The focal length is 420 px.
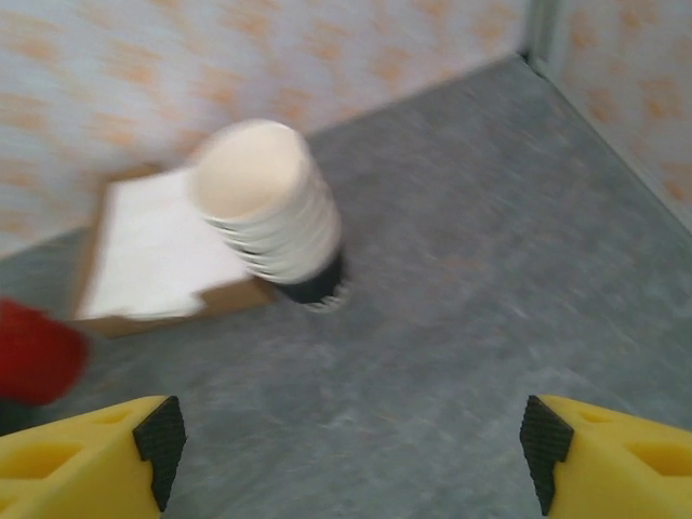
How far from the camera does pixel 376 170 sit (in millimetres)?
518

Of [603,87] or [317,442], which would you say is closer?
[317,442]

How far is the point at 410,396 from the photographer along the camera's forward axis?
0.376 meters

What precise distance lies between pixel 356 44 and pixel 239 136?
11.35 inches

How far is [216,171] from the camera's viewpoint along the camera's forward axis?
31.0 centimetres

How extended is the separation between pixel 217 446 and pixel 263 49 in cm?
43.6

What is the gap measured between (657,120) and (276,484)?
0.525 m

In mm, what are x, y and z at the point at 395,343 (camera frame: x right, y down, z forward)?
(43, 83, 404)

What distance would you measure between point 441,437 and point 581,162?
0.324 m

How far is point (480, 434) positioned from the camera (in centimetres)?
34.9

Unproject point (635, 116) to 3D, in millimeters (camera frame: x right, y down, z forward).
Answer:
(322, -158, 473)

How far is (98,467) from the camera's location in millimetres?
65

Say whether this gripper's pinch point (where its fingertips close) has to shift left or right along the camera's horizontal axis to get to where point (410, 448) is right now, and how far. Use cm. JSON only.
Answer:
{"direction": "right", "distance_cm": 5.0}

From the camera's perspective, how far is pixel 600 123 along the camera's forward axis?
474 millimetres

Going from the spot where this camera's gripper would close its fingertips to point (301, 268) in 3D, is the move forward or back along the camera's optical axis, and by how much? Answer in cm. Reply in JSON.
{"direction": "forward", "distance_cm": 24.6}

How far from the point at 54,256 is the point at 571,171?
665mm

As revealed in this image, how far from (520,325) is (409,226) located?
0.510ft

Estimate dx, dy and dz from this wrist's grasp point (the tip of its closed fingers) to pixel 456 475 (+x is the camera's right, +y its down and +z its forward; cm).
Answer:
(8.5, 14.1, 24.5)

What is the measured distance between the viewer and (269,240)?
298mm

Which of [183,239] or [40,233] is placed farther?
[40,233]

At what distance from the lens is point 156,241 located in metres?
0.487

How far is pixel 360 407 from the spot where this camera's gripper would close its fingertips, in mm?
306

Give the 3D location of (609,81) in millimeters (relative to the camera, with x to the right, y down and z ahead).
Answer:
(304, -205, 491)

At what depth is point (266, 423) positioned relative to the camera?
394mm

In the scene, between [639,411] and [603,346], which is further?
[603,346]

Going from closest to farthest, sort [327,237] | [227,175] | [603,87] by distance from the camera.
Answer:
[227,175] → [327,237] → [603,87]

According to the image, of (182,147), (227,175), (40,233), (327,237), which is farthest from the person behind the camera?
(40,233)
